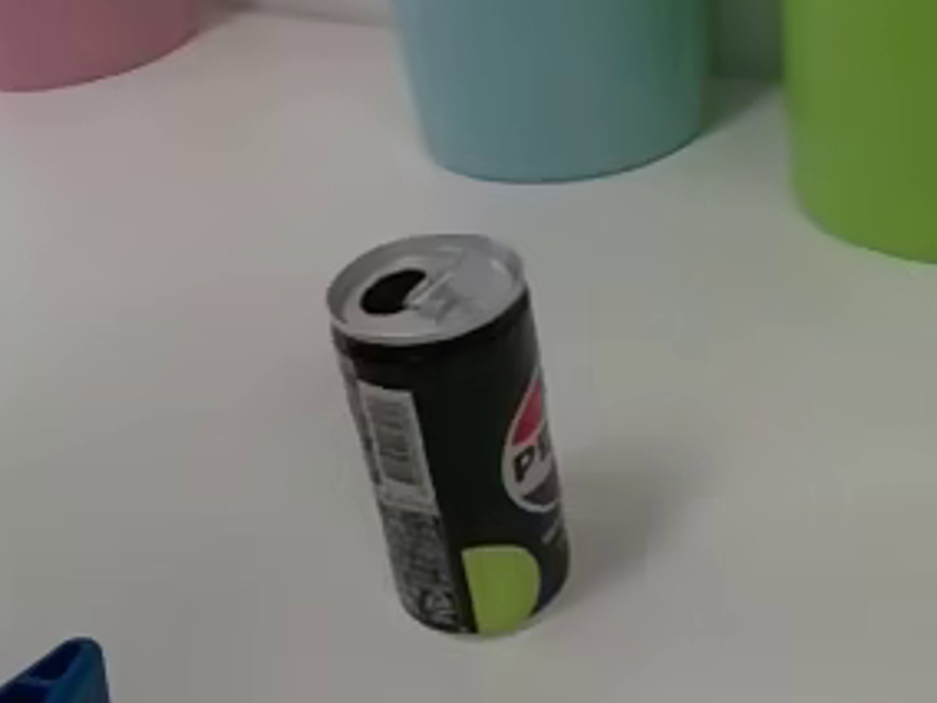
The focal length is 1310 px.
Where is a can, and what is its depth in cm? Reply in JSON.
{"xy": [443, 371], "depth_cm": 31.9}
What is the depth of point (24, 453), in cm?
46.9
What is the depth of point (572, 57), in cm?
58.5
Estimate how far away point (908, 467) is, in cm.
41.0
